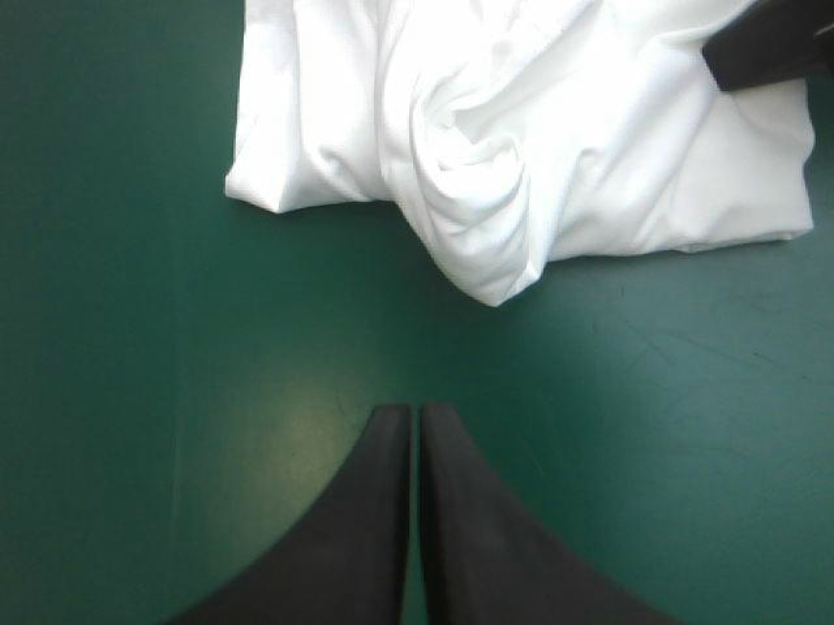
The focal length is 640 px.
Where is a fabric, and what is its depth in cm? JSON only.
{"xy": [534, 133], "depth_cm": 24.6}
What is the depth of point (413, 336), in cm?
30.8
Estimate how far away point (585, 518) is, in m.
0.283
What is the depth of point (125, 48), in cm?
36.0
